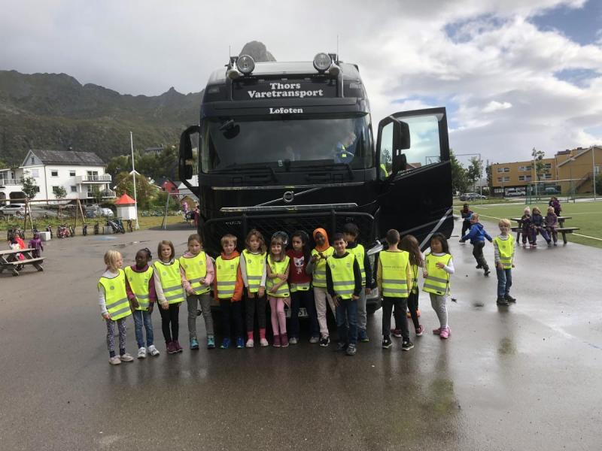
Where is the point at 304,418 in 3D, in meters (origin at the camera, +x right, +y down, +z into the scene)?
(0.03, 1.61, 3.84)

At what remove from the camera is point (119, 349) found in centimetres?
576

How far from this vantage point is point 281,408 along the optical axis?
4.05m

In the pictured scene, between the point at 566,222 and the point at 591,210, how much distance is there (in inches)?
497

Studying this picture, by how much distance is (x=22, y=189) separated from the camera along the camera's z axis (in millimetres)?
69438

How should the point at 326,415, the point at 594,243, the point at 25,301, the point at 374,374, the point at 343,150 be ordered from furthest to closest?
1. the point at 594,243
2. the point at 25,301
3. the point at 343,150
4. the point at 374,374
5. the point at 326,415

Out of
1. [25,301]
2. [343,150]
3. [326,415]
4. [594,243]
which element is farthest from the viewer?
[594,243]

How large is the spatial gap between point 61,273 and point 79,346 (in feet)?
27.1

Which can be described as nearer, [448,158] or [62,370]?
[62,370]

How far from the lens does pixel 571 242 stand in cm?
1533

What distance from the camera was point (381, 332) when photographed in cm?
637

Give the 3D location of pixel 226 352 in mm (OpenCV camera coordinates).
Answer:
(-919, 1556, 5668)

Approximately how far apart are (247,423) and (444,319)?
3.20m

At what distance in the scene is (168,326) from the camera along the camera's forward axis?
573cm

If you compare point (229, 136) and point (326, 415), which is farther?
point (229, 136)

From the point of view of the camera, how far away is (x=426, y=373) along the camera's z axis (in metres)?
4.77

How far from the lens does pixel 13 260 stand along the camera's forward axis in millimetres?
13945

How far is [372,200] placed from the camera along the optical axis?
6.05 meters

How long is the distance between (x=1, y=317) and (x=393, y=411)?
7254 mm

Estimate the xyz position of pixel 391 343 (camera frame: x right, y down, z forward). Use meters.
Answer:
(1.12, 1.45, 5.70)

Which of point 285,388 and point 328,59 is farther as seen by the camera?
point 328,59

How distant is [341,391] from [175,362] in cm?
208

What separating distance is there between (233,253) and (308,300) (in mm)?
1118
